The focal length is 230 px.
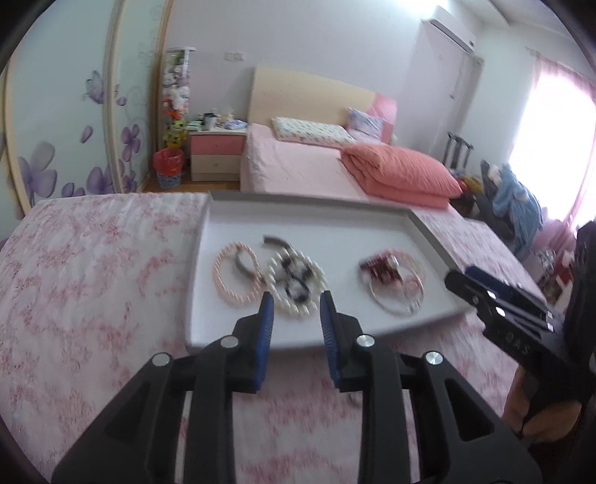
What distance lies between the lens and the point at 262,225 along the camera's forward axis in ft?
0.96

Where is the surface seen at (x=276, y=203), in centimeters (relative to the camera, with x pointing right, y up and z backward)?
(-2.7, 5.4, -30.8)

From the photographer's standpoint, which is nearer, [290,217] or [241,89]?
[290,217]

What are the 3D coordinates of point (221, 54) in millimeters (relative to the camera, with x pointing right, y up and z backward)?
(-650, 1614, -1375)

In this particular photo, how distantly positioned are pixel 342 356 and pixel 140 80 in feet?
6.42

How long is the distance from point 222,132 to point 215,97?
458 millimetres

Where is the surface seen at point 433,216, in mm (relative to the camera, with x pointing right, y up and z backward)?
(312, 61, -455)

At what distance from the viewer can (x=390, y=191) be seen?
45.79 inches

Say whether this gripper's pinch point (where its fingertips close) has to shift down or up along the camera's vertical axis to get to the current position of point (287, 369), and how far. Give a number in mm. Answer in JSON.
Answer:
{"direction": "down", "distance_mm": 66}

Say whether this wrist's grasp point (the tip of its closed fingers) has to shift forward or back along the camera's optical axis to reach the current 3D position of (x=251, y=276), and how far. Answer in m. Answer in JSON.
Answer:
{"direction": "forward", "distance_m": 0.089}

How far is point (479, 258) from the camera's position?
0.36 meters

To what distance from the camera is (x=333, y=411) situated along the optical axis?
140mm

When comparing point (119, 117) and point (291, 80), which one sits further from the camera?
point (291, 80)

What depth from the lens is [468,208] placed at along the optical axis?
6.563ft

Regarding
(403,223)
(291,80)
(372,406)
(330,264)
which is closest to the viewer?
(372,406)

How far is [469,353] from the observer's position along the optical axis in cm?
19.2

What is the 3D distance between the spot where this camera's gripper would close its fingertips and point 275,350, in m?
0.04

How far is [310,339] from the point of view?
18.7 cm

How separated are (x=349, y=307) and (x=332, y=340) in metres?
0.15

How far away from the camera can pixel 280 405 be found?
0.14 m

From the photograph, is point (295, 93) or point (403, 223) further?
point (295, 93)

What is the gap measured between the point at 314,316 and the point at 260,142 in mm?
1512

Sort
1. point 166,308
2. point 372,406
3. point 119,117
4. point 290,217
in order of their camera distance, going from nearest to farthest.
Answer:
point 372,406 < point 166,308 < point 290,217 < point 119,117

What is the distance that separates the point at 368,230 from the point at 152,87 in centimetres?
209.1

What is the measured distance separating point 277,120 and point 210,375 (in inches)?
78.28

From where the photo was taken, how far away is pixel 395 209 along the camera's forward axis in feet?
1.18

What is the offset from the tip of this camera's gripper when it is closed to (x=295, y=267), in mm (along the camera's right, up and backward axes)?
(-2, 9, -106)
